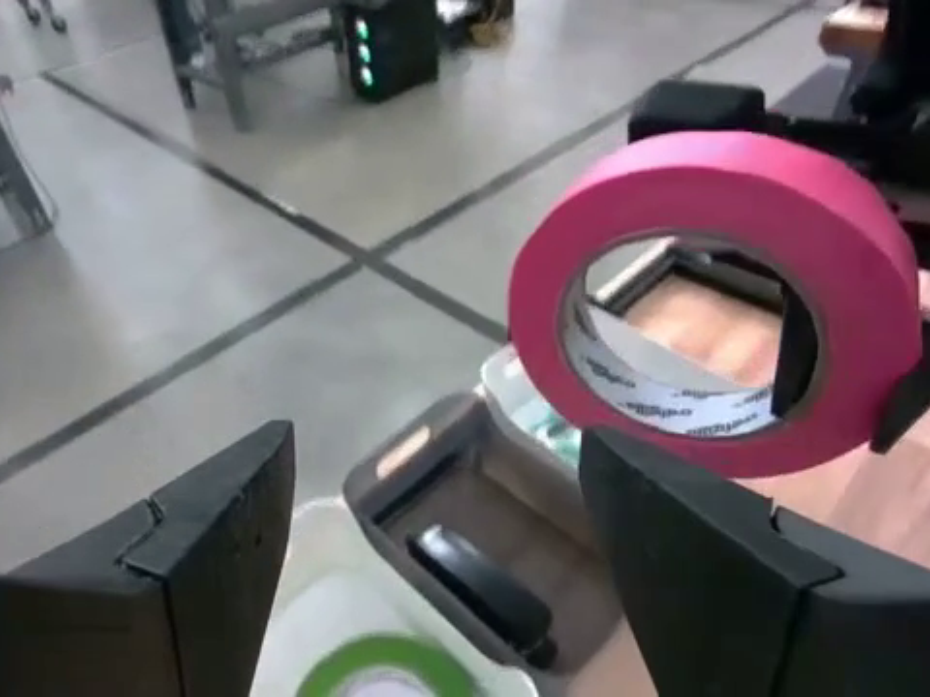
In the direction the gripper is pointing, how far off is the green tape roll at x=386, y=666? A rough figure will do. Tell me briefly. Something like 0.22 meters.
Shift the hand to face the pink roll at x=743, y=190: how much over and up or down? A rough figure will do. Tell me briefly. Slide 0.08 meters to the right and 0.04 meters up.
Give the depth of the pink roll at x=743, y=190 relative to the camera. A rough figure will do. Tell me briefly. The pink roll at x=743, y=190 sits about 0.16 meters away.
Sideways distance, fingertips to the green tape roll at x=386, y=666? A rough figure will do. Tell me briefly. About 0.01 meters to the left, I think.
